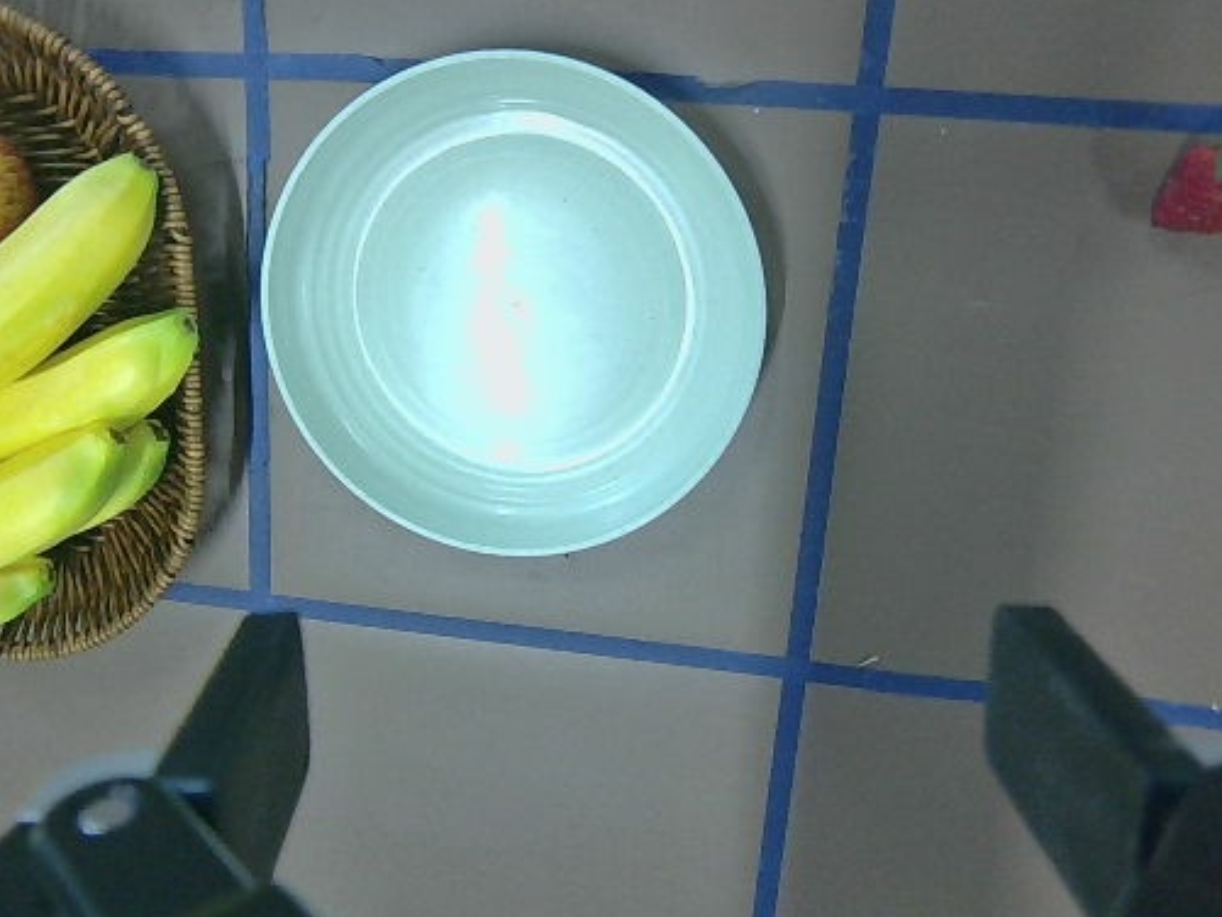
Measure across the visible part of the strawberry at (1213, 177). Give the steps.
Actual size ≈ 3.1 cm
Edge pixels: (1213, 142), (1213, 232)
Size in the image = 232 − 142 = 90 px
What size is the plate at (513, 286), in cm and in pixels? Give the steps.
Actual size ≈ 19.5 cm
Edge pixels: (332, 121), (694, 483)
Size in the image = √((694 − 332)² + (483 − 121)²) = 512 px
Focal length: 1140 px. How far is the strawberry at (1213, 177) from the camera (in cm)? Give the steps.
Depth = focal length × actual size ÷ size in the image = 1140 × 3.1 ÷ 90 = 39.3 cm
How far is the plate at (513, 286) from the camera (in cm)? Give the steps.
Depth = focal length × actual size ÷ size in the image = 1140 × 19.5 ÷ 512 = 43.4 cm
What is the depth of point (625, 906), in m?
0.524
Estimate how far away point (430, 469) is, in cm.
46.8
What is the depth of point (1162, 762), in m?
0.108
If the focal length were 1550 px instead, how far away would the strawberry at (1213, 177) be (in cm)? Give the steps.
Depth = focal length × actual size ÷ size in the image = 1550 × 3.1 ÷ 90 = 53.4 cm
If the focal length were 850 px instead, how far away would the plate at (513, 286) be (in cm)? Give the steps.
Depth = focal length × actual size ÷ size in the image = 850 × 19.5 ÷ 512 = 32.4 cm
